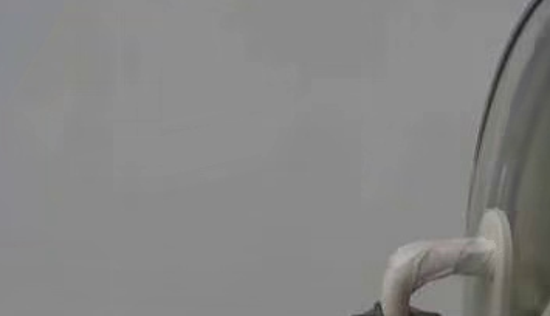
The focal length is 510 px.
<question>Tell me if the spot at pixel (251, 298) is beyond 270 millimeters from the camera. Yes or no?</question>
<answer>Yes</answer>
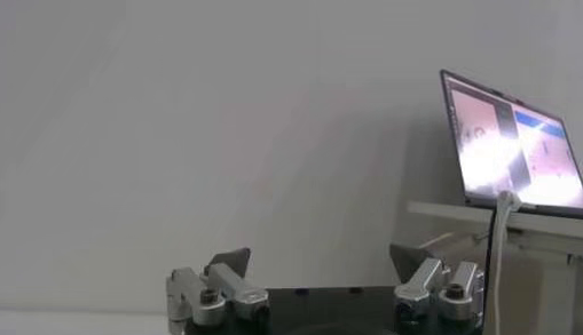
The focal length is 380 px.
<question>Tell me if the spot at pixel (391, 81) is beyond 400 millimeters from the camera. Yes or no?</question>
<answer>Yes</answer>
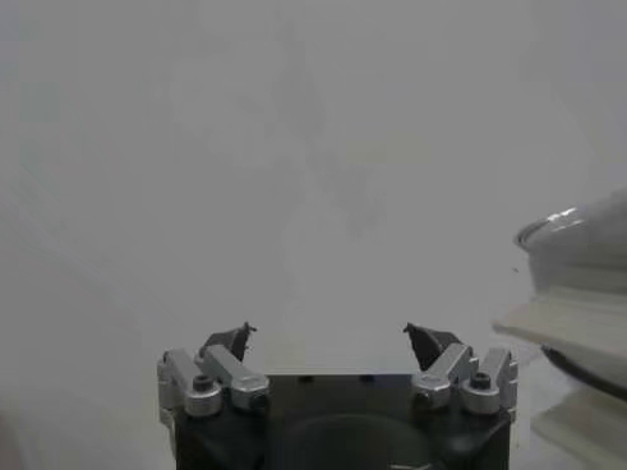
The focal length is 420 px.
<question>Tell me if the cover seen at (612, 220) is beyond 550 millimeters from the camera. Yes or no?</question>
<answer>No</answer>
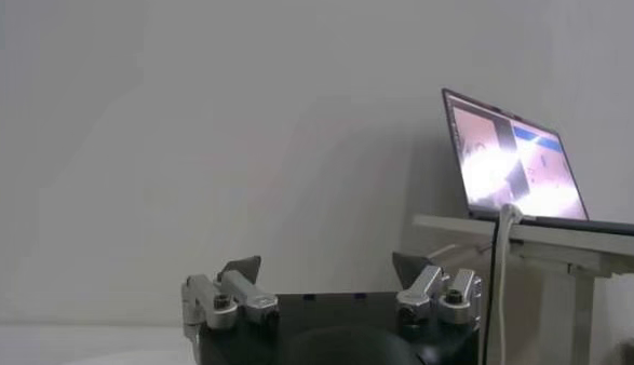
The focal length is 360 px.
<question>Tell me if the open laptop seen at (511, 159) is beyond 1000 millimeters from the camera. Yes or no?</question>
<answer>No</answer>
